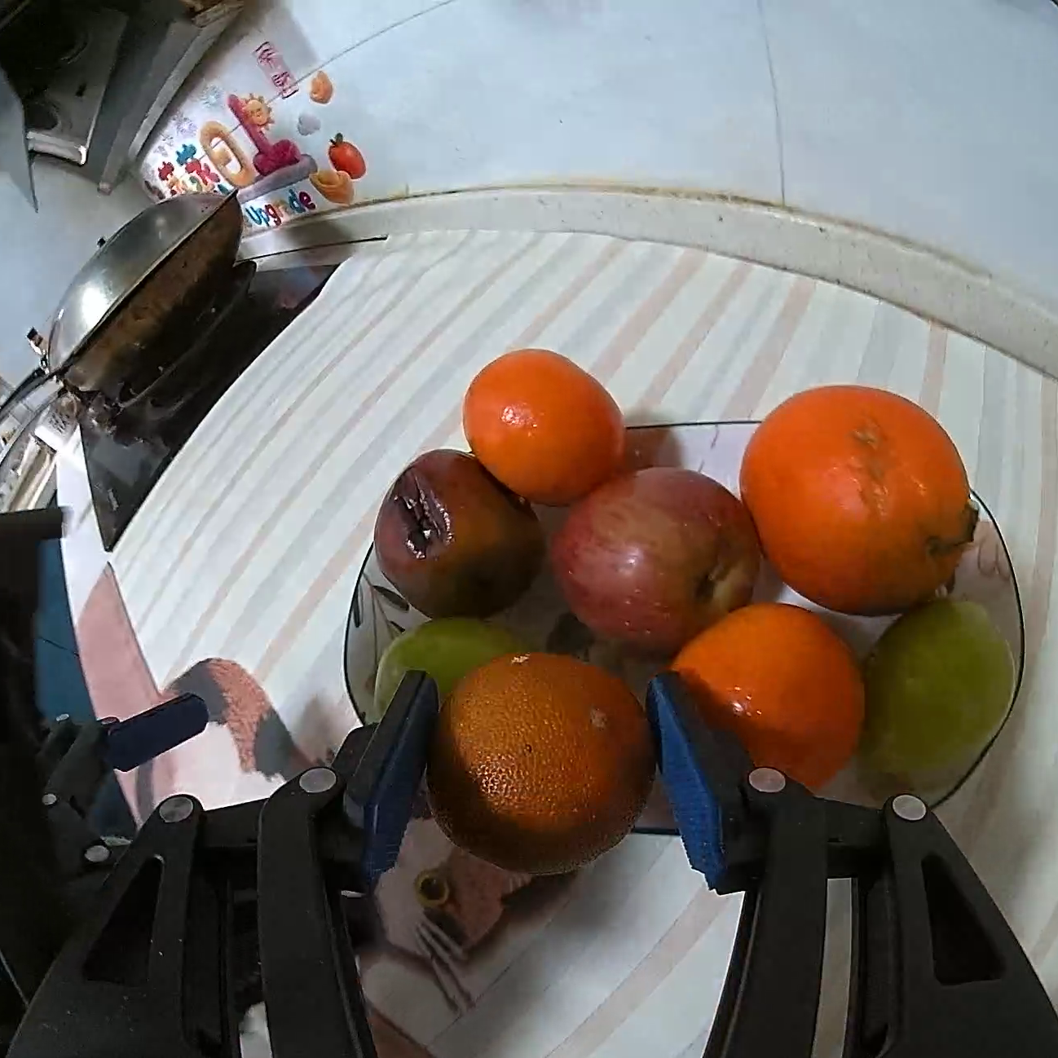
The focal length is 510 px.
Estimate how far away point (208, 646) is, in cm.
26.5
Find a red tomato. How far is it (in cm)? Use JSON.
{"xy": [346, 156], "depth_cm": 38.1}
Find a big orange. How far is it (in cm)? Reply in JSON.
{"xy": [853, 483], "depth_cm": 11.5}
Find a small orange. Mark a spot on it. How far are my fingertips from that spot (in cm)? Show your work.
Where the fingertips would meet: at (544, 692), depth ≈ 12.9 cm
Small orange: at (545, 428), depth ≈ 15.9 cm
Forward = object depth - fingertip depth = 15.9 - 12.9 = 3.0 cm
Right of the fingertips ≈ 0.1 cm
Down from the fingertips ≈ -7.7 cm
Total distance = √(forward² + right² + down²) = √(3.0² + 0.1² + (-7.7)²) = 8.3 cm
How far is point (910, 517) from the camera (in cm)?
10.7
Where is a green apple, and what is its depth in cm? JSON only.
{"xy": [446, 649], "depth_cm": 15.2}
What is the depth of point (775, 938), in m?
0.042
